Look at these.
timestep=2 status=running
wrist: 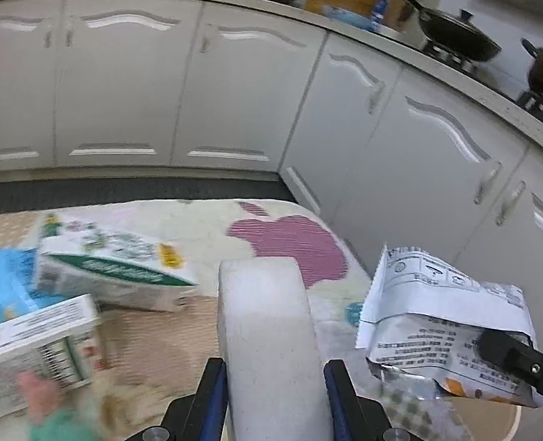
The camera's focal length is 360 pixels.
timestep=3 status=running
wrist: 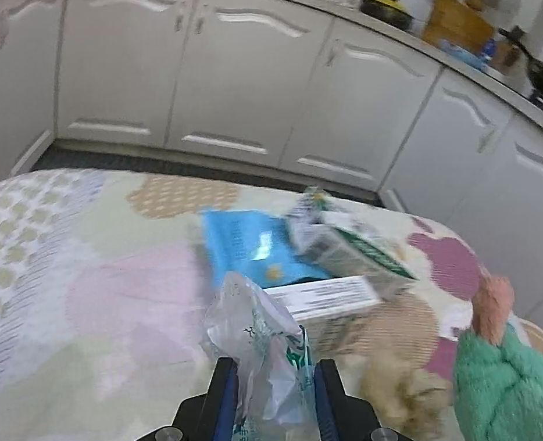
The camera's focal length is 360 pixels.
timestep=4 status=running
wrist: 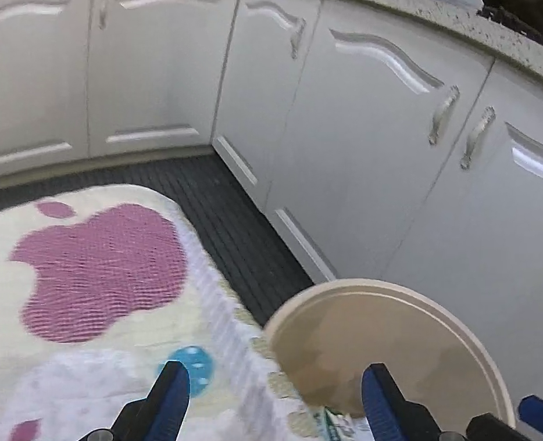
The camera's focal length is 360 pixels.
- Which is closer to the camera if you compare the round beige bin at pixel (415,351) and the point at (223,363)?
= point at (223,363)
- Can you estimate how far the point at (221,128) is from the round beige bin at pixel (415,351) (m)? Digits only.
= 1.085
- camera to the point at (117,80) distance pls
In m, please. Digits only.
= 1.039
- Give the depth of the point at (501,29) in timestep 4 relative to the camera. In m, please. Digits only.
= 0.371
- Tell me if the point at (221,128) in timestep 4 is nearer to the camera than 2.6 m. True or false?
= true
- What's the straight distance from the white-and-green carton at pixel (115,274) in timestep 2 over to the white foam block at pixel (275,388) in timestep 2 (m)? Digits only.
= 0.162
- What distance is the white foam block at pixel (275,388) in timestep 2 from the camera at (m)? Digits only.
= 0.098
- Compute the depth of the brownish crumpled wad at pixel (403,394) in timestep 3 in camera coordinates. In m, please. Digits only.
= 0.193
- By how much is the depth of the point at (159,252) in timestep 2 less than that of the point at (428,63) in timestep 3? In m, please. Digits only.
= 0.946
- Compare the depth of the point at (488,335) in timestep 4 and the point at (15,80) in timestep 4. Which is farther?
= point at (15,80) in timestep 4
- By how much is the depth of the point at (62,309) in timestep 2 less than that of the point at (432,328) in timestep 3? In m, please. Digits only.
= 0.112
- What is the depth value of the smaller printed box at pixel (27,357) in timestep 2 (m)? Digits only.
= 0.159
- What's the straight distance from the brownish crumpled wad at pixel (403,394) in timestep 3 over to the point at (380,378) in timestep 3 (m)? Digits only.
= 0.024
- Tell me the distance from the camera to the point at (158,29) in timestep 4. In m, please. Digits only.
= 0.993
